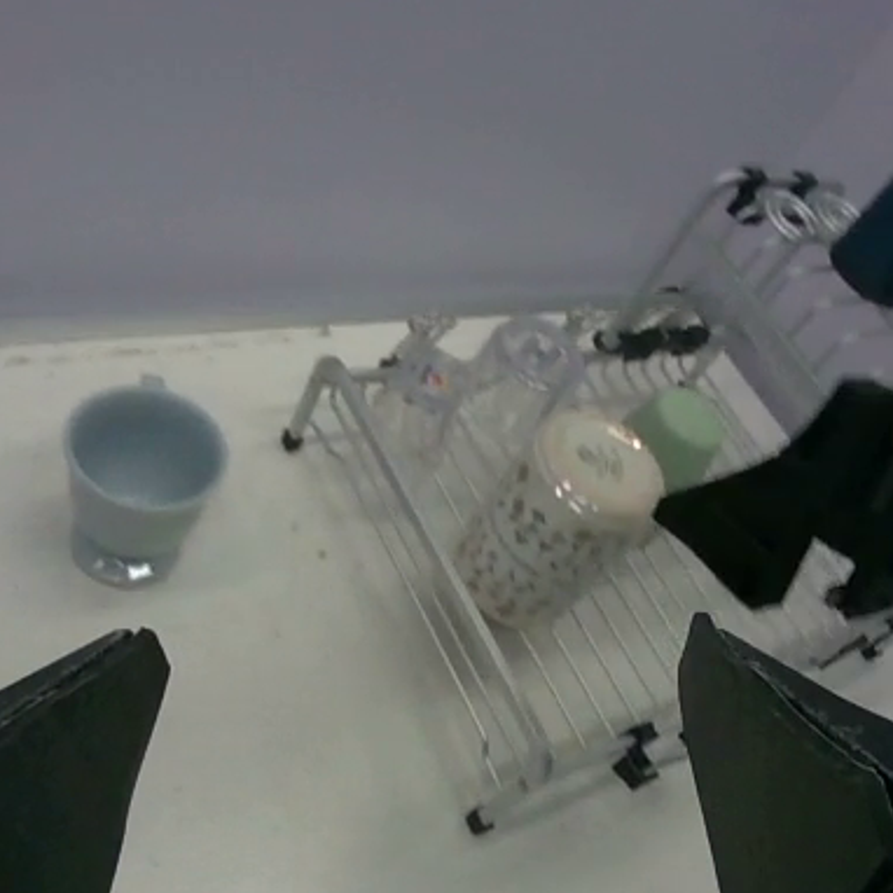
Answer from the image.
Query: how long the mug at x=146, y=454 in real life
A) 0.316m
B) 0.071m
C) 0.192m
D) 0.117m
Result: D
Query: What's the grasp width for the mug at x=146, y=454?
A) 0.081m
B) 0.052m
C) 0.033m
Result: A
